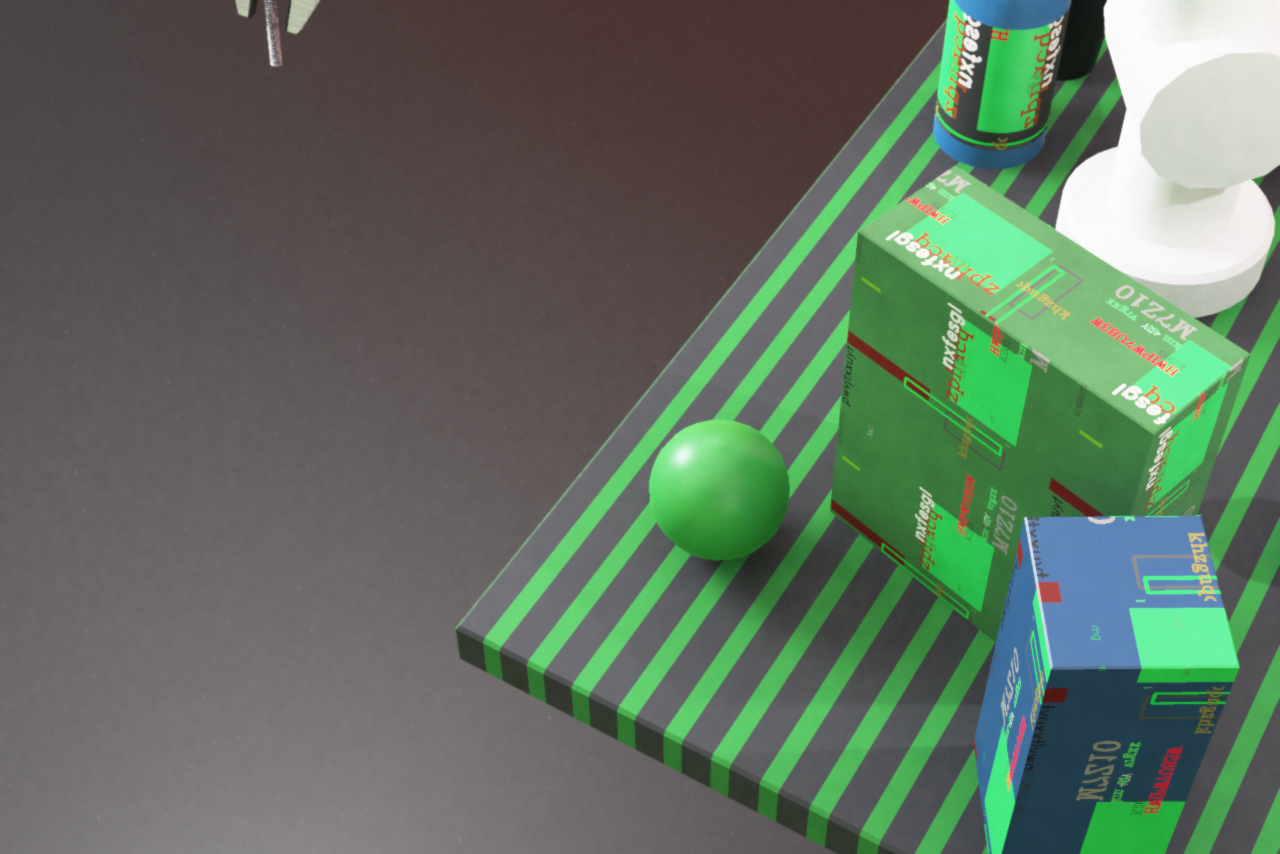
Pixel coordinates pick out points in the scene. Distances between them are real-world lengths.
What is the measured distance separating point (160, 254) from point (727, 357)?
5.101ft

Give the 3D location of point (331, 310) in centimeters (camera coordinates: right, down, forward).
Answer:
(-38.8, -14.6, 237.0)

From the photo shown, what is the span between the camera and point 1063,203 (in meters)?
1.08

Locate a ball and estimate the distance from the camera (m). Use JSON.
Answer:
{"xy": [719, 490], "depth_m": 0.907}

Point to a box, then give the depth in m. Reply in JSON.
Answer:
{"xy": [1011, 391], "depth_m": 0.805}

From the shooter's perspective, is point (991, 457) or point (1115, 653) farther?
point (991, 457)

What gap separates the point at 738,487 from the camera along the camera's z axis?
90.8 centimetres

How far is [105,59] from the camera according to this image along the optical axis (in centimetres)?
271.0

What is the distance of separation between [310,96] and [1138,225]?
1795 millimetres

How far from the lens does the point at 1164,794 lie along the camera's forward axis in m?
0.78

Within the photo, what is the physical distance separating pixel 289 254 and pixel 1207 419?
180.3 cm

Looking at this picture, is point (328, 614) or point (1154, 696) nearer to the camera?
point (1154, 696)

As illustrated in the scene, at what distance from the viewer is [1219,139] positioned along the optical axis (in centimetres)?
97.4

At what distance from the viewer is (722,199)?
2.50m

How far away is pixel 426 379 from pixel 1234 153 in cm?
142.9

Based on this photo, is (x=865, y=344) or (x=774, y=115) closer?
(x=865, y=344)

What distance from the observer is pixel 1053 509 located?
82.6 centimetres

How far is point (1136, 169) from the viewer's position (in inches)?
40.58

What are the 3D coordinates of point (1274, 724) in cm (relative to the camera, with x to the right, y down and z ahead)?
(29.9, 14.0, 88.9)
